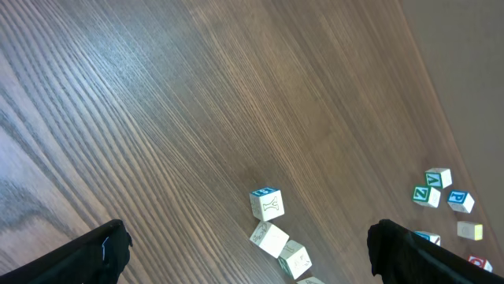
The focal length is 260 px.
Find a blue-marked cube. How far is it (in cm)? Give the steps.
Pixel: (461, 201)
Edges: (459, 210), (463, 191)
Span in pixels = √((463 - 459)² + (210 - 191)²) = 19 px
Real span ≈ 3.9 cm
Depth = focal length · real span / span in pixels = 260 · 3.9 / 19 = 53.4 cm
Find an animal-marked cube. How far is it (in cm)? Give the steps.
Pixel: (266, 202)
Edges: (251, 207), (282, 201)
Span in pixels = √((282 - 251)² + (207 - 201)²) = 32 px
Real span ≈ 3.8 cm
Depth = focal length · real span / span in pixels = 260 · 3.8 / 32 = 30.9 cm
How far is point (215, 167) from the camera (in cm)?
30.3
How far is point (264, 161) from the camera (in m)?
0.332
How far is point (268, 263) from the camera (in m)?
0.330
